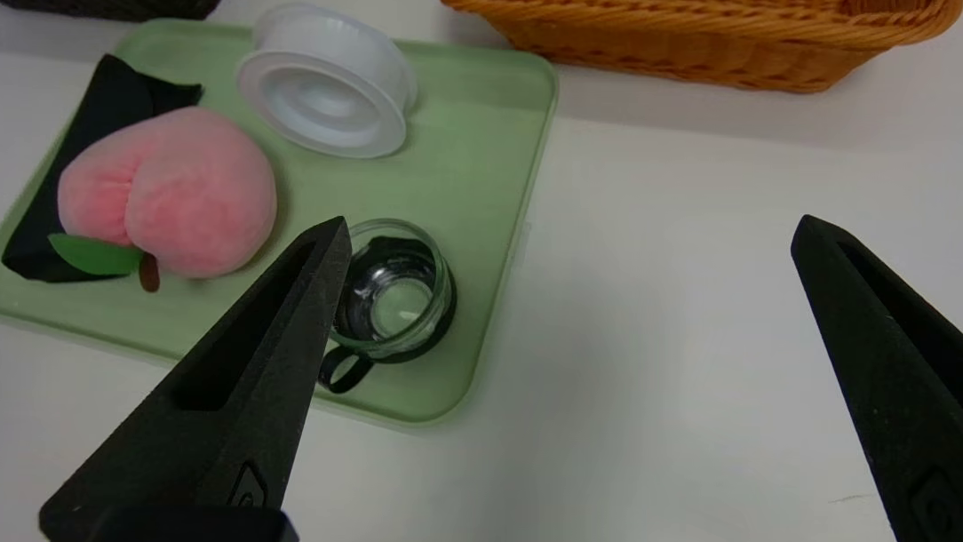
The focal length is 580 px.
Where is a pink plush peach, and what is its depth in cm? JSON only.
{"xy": [165, 190], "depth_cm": 31.5}
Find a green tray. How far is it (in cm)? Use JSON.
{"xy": [449, 186], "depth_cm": 38.8}
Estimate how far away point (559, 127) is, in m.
0.399
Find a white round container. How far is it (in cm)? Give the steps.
Location: (327, 79)
Edge pixels: (252, 53), (406, 112)
Apparent size = sqrt((406 - 252)^2 + (112 - 53)^2) = 165 px
Real size ≈ 9.1 cm
Distance = focal length * real size / apparent size = 580 * 9.1 / 165 = 32.0 cm
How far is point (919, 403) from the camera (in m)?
0.078
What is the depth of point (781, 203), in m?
0.352
